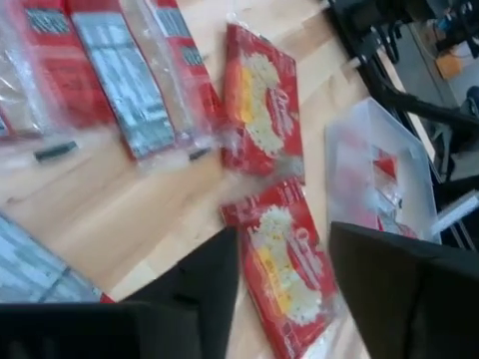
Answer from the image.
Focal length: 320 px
Answer true or false: in the wrist camera view, the gripper is to the right of the barcode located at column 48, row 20. Format: JSON
=> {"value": "true"}
Looking through the wrist camera, on which side of the gripper would you not find the barcode: right or left? Format: JSON
=> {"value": "right"}
